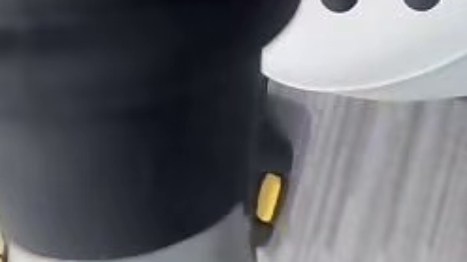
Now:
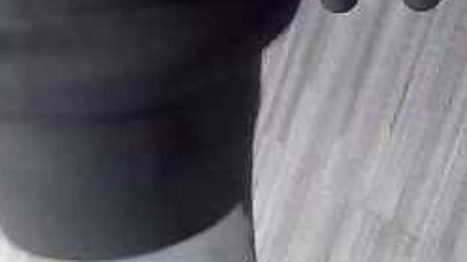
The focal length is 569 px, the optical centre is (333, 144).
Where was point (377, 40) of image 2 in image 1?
[411, 155]
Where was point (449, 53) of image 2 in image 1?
out of view
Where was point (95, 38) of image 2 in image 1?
on the gripper
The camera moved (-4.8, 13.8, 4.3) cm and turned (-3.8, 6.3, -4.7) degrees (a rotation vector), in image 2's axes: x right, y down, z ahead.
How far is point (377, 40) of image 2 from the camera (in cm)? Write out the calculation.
Match in image 1: (411, 155)
Lens distortion: small
With the camera's turn undone = (411, 155) rotated by (3.8, -6.3, 4.7) degrees = (348, 121)
Disparity in y = 121 - 40 = 81 px
Pixels from centre = 121 - 144 = -23 px
Depth = (focal length * move down - pixels from centre * move ahead) / disparity = (569 * 13.8 - (-23) * 4.3) / 81 = (7852.2 - (-98.9)) / 81 = 7951.1 / 81 = 98.2 cm
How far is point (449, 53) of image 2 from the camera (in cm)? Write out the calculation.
Match in image 1: out of view, so can't triangulate
Estimated depth ≈ 85.1 cm
